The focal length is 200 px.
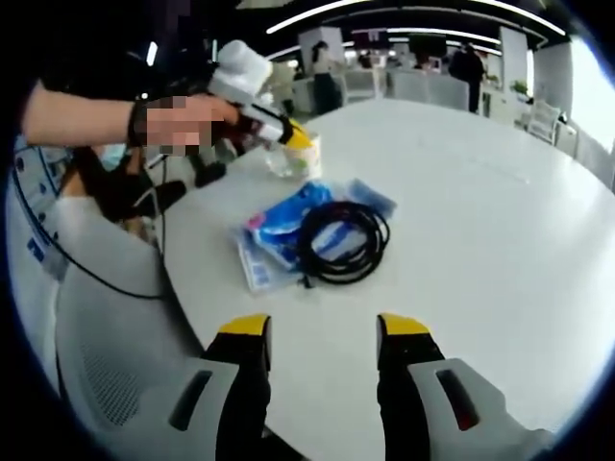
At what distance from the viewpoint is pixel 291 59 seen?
331.1 cm

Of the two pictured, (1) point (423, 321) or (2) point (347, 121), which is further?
(2) point (347, 121)

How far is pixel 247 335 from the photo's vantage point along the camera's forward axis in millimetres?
78

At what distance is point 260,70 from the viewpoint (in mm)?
178

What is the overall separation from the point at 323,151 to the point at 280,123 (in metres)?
0.229

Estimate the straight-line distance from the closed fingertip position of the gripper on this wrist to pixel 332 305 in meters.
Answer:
0.073

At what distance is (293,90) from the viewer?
357.5 cm

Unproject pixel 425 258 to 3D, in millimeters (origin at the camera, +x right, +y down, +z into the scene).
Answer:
(125, 39, 211)

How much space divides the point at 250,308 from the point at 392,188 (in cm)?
27.4

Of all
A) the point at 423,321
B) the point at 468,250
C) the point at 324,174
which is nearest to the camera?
the point at 423,321

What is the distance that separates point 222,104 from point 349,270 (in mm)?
239

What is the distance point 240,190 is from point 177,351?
1.089 ft

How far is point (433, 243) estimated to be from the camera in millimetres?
223

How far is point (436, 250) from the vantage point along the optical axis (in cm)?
21.5

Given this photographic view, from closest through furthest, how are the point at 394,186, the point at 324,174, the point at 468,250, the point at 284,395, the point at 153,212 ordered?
1. the point at 284,395
2. the point at 468,250
3. the point at 394,186
4. the point at 324,174
5. the point at 153,212

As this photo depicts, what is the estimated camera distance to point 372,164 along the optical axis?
1.255 feet

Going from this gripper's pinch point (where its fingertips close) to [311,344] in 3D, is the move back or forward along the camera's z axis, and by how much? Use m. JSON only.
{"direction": "forward", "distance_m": 0.041}

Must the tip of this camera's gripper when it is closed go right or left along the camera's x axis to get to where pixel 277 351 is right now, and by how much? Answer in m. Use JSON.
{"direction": "left", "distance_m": 0.050}

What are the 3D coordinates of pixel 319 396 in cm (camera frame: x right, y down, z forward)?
(0.2, 14.8, 13.0)

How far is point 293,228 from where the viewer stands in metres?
0.251

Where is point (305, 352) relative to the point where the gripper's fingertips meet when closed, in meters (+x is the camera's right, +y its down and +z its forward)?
(-0.023, 0.064, 0.036)

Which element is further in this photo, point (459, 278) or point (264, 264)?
point (264, 264)

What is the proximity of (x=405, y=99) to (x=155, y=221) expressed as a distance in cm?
120.9

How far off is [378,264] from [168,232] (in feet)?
1.361

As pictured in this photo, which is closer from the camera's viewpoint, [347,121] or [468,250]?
[468,250]

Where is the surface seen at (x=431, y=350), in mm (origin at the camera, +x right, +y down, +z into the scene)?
(48, 52, 64)

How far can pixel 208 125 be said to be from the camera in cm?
20.0
